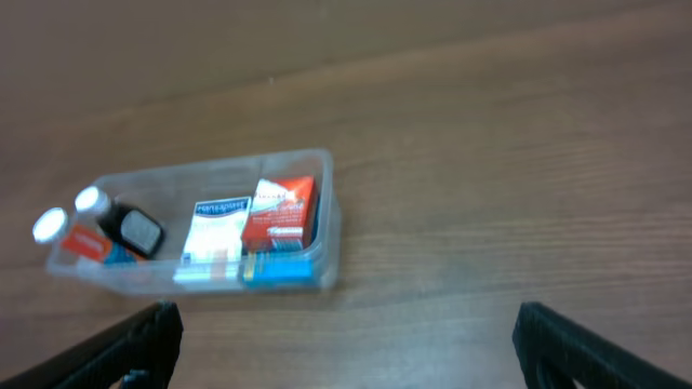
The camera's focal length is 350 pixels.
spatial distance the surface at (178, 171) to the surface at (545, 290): 0.426 meters.
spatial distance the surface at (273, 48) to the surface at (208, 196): 0.330 meters.
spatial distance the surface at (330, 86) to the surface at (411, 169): 0.247 meters.
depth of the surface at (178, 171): 0.427 meters.
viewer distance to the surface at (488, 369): 0.314 meters.
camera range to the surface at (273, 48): 0.648 meters.
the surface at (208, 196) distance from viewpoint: 0.470 meters.
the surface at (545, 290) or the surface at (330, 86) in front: The surface at (545, 290).
